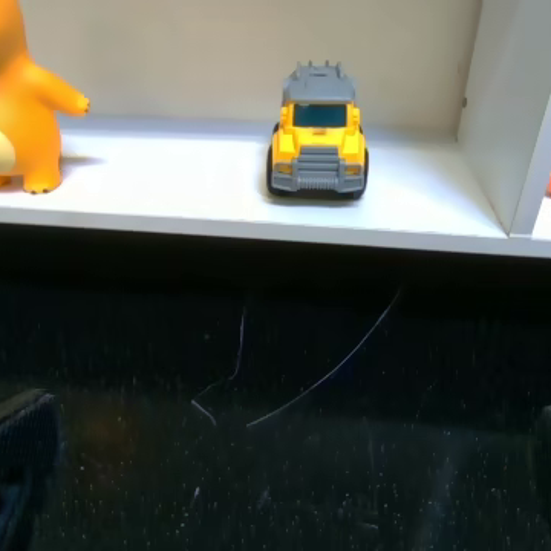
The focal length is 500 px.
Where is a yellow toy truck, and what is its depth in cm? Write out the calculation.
Pixel: (319, 152)
Opposite edges: (274, 127), (361, 131)
Apparent span = sqrt((361 - 274)**2 + (131 - 127)**2) = 87 px
Actual span ~ 5.2 cm
Distance = focal length * actual span / apparent span = 500 * 5.2 / 87 = 29.9 cm
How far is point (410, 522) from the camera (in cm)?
23.7
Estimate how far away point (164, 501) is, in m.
0.246
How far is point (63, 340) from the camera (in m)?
0.348
